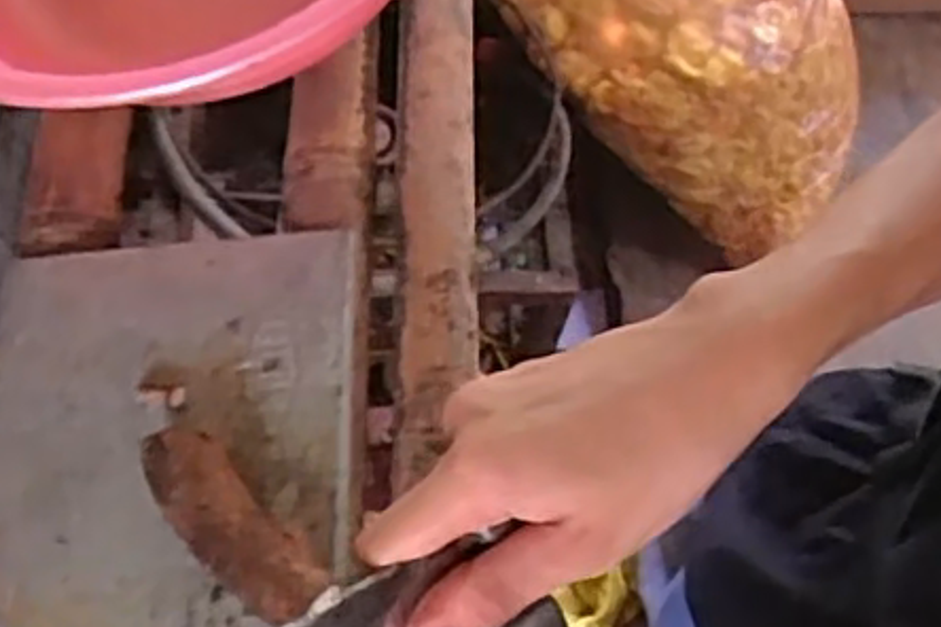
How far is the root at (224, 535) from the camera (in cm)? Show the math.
Opposite edges: (151, 434), (303, 613)
True size: about 11.8 cm
Apparent size = sqrt((303 - 151)^2 + (613 - 434)^2) = 235 px
Focal length: about 1180 px
Depth = focal length * true size / apparent size = 1180 * 11.8 / 235 = 59.3 cm
